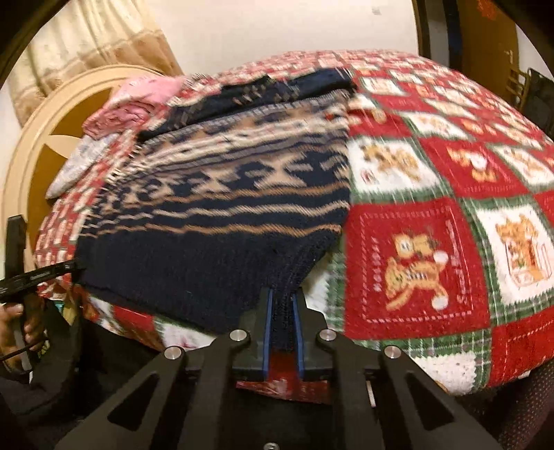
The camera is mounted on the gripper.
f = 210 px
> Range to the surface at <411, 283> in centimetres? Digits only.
10.9
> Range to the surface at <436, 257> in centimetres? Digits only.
10.9
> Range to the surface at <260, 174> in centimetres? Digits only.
19.2
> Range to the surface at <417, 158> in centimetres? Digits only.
15.5
